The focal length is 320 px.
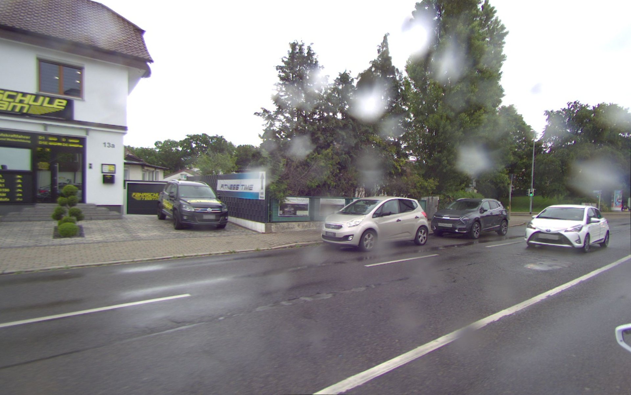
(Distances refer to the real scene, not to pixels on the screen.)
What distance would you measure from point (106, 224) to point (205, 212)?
3228 millimetres

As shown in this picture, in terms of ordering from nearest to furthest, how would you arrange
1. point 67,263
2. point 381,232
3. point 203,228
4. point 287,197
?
point 67,263, point 381,232, point 203,228, point 287,197

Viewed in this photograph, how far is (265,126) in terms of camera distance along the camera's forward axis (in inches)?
534

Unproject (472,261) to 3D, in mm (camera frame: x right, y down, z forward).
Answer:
(3871, 1481, 8087)

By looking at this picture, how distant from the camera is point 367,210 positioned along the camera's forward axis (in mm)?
9690

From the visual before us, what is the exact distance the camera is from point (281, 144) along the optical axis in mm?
13312

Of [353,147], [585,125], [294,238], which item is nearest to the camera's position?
[294,238]

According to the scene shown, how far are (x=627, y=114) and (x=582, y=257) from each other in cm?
6749

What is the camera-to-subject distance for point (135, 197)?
20.8m

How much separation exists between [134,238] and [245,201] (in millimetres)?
4575

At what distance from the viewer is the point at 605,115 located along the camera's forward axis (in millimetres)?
50262

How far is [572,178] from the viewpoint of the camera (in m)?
52.0

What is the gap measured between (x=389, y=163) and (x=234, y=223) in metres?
8.67

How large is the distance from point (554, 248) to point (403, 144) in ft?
38.4

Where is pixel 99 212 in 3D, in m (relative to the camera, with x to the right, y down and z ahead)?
(-8.27, 0.44, 12.22)

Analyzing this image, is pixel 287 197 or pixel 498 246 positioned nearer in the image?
pixel 498 246

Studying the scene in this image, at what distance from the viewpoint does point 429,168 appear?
21.7 m

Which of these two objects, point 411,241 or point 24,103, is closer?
point 411,241

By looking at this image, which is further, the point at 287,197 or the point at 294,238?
the point at 287,197

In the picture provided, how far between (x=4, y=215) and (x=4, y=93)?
448cm

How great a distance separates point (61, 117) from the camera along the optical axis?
12.6 metres

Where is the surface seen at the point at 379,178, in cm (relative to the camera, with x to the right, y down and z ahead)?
(299, -102, 1581)

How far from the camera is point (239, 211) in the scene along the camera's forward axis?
44.8 feet
